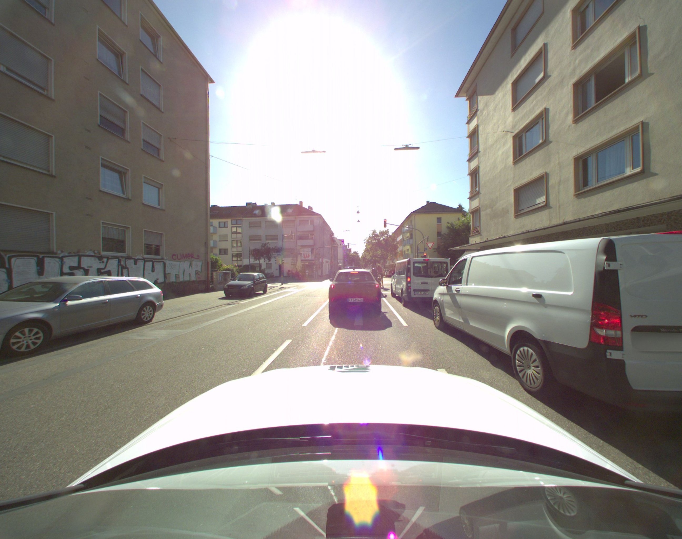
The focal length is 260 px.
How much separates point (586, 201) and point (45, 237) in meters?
19.3

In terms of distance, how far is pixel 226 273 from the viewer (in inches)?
801

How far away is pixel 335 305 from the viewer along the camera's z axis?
8327mm

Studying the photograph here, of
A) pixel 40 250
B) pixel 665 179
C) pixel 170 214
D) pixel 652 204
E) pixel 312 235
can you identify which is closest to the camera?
pixel 652 204

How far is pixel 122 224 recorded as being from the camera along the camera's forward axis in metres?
11.9

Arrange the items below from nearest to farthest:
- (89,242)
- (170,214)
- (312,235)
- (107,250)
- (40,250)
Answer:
1. (40,250)
2. (89,242)
3. (107,250)
4. (170,214)
5. (312,235)

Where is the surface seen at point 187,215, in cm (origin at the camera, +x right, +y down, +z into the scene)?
(-1019, -331, 1640)

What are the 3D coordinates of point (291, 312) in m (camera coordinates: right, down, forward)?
(-2.01, 1.60, 9.37)

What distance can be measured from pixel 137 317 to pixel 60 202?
240 inches

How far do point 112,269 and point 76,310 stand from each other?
7.03 metres

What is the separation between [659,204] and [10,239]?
18.4 m

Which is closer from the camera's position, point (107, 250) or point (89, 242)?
point (89, 242)

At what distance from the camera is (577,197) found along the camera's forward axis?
9.54m

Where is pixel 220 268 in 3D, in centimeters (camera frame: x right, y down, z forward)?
(-1100, 0, 2238)

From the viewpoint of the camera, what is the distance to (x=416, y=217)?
1970 inches

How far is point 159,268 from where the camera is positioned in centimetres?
1405

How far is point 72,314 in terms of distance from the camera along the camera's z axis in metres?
5.80

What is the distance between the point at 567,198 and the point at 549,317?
10175 millimetres

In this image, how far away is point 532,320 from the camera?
306 cm

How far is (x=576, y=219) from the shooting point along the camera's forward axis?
824 cm

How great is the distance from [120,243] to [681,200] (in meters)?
20.1

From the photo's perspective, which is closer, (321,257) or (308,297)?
(308,297)

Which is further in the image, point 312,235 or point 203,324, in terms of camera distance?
point 312,235
